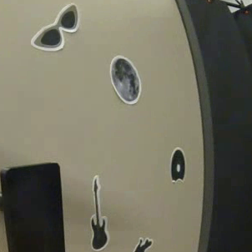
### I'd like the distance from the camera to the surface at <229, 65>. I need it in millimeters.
1097 mm.

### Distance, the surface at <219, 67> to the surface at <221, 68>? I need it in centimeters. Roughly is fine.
1 cm.

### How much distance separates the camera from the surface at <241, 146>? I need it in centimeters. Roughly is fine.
105 cm.

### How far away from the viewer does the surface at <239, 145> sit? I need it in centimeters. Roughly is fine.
105 cm.

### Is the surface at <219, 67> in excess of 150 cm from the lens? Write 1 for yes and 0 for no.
0

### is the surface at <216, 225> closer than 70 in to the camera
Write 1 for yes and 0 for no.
1

